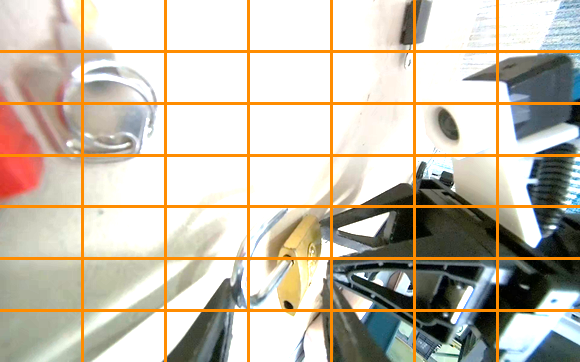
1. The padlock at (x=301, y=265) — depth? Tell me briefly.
It's about 0.130 m away.
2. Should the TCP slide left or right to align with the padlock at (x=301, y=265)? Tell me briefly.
Looks like right.
